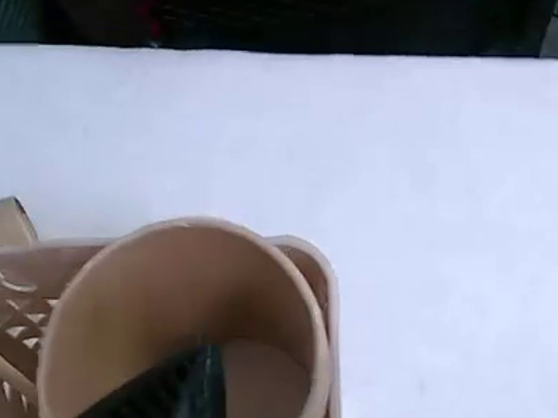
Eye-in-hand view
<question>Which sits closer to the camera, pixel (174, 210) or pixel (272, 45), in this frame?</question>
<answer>Closer: pixel (174, 210)</answer>
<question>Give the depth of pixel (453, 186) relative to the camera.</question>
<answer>Pixel (453, 186) sits about 36.3 cm away.</answer>
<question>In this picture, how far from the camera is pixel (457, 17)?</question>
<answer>I'd estimate 64.8 cm.</answer>
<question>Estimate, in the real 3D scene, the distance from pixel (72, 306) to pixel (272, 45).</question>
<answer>I'd say 54.8 cm.</answer>
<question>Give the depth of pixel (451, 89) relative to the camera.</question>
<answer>Its depth is about 39.1 cm.</answer>
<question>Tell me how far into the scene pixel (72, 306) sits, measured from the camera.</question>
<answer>Somewhere near 17.8 cm.</answer>
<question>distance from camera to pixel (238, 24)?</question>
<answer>The depth is 66.9 cm.</answer>
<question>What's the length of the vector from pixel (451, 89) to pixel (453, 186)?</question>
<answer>They're about 6.5 cm apart.</answer>
